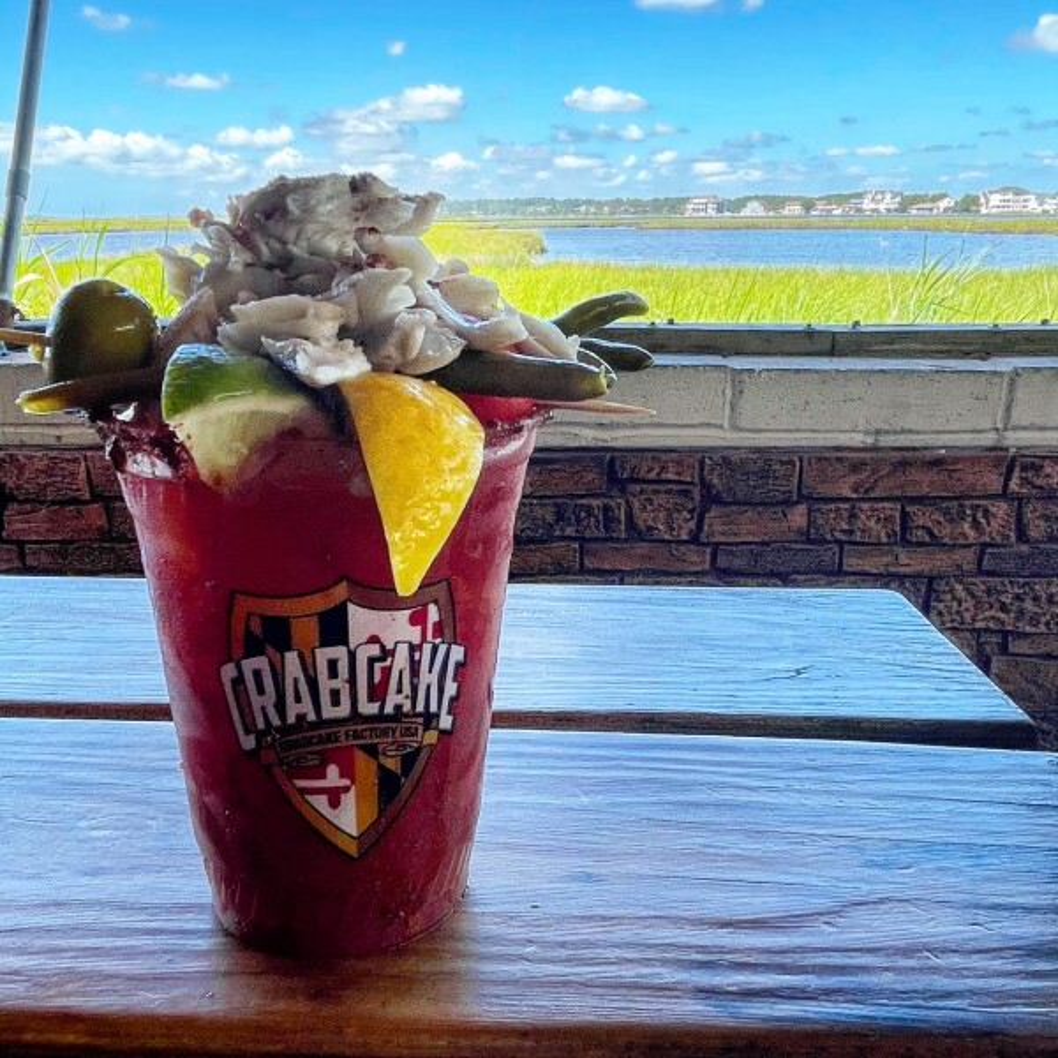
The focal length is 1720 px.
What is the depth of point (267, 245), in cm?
40.8
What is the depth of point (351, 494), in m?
0.400
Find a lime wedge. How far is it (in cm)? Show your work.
Location: (228, 408)
Edges: (163, 394), (320, 425)
Span in the image = √((320 − 163)² + (425 − 394)²) = 160 px
Actual span ≈ 3.5 cm
Distance from the camera = focal length × actual span ÷ span in the image = 1720 × 3.5 ÷ 160 = 37.6 cm
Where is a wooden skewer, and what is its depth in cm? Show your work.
Location: (598, 406)
Edges: (542, 402), (656, 413)
Span in the image = √((656 − 542)² + (413 − 402)²) = 115 px
Actual span ≈ 2.9 cm
Distance from the camera = focal length × actual span ÷ span in the image = 1720 × 2.9 ÷ 115 = 43.4 cm
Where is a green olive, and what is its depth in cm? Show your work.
Location: (97, 332)
Edges: (44, 358), (150, 307)
Span in the image = √((150 − 44)² + (358 − 307)²) = 118 px
Actual span ≈ 2.7 cm
Distance from the camera = focal length × actual span ÷ span in the image = 1720 × 2.7 ÷ 118 = 39.4 cm
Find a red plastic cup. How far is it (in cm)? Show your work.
Location: (323, 688)
Edges: (302, 439), (355, 953)
Span in the image = √((355 − 302)² + (953 − 439)²) = 517 px
Actual span ≈ 12.8 cm
Distance from the camera = focal length × actual span ÷ span in the image = 1720 × 12.8 ÷ 517 = 42.6 cm
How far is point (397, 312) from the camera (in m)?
0.397
